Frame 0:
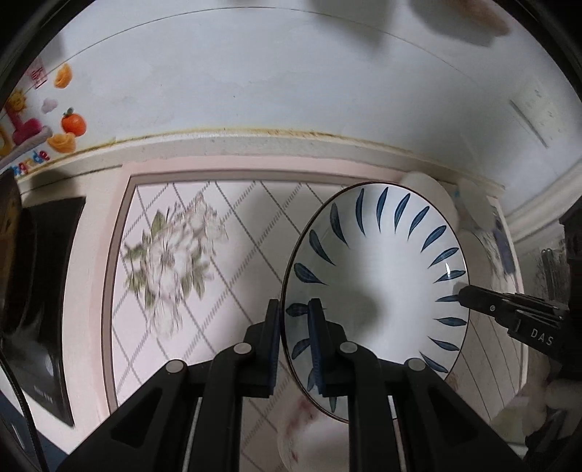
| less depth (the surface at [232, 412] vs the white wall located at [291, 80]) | the surface at [232, 412] |
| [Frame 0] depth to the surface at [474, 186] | 33.1 centimeters |
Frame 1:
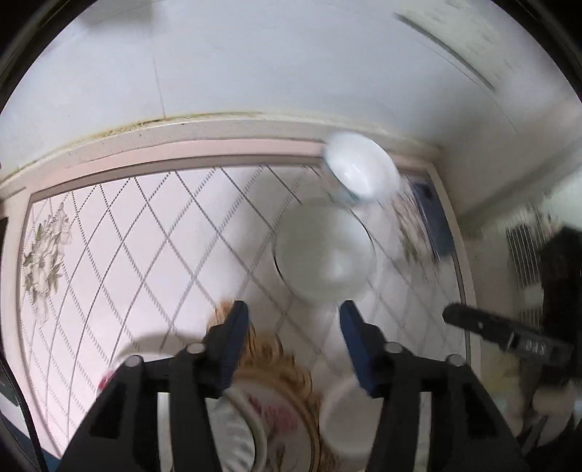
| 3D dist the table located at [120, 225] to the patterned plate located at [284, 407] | 32.1 centimeters |
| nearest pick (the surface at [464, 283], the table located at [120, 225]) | the table located at [120, 225] |
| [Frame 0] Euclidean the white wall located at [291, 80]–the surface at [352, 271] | 24.0 centimeters |
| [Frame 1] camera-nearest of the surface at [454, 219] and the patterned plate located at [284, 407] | the patterned plate located at [284, 407] |
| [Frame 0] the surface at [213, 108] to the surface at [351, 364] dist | 32.2 centimeters |
